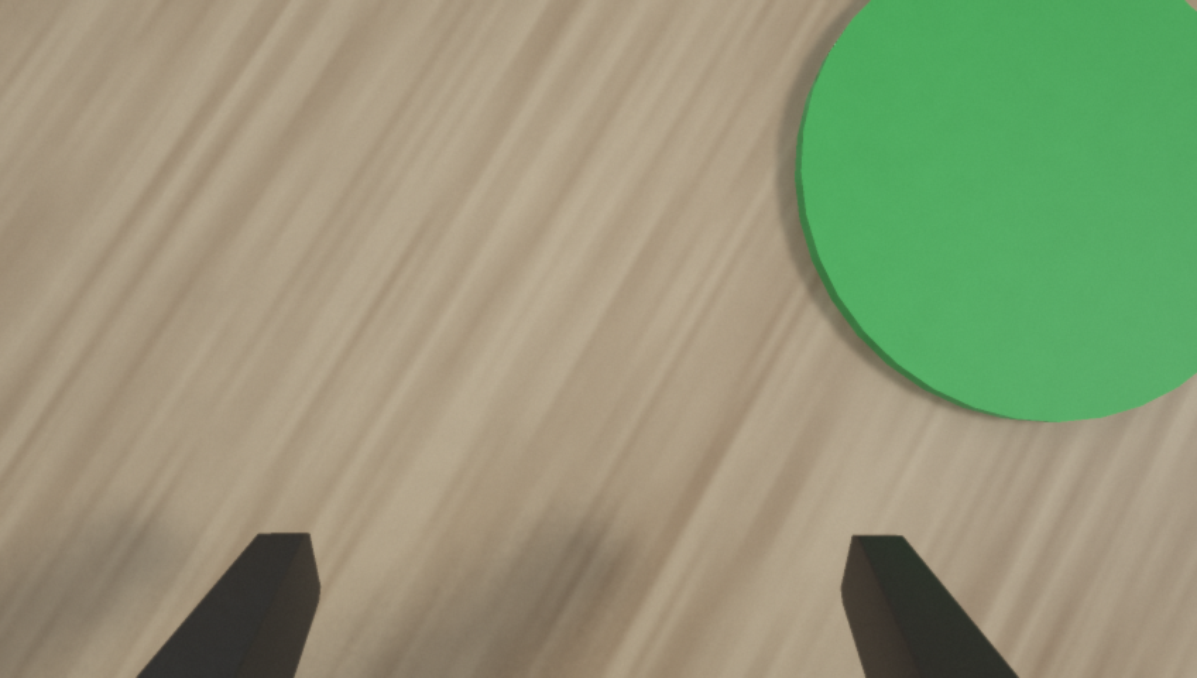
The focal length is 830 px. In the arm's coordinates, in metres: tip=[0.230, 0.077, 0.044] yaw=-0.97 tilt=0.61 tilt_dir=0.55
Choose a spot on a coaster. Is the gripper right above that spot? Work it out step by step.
Coaster: at (1011, 198)
Spot straight below the gripper: (574, 529)
Gap right in the image ≈ 0.077 m
Gap up in the image ≈ 0.059 m
Image right, in the arm's axes = (cos(yaw), sin(yaw)) = (cos(-0.97), sin(-0.97)) = (0.565, -0.825)
Image up, in the arm's axes = (-sin(yaw), cos(yaw)) = (0.825, 0.565)
Move = gap right · image right + gap up · image up = 0.077 · (0.565, -0.825) + 0.059 · (0.825, 0.565) = (0.092, -0.030) m
New position = tip + move = (0.230, 0.077) + (0.092, -0.030) = (0.322, 0.047) m
Length of the move = √(0.092² + (-0.030)²) = 0.097 m
Lined up (within 0.02 m)? 0.097 ≥ 0.02, so no
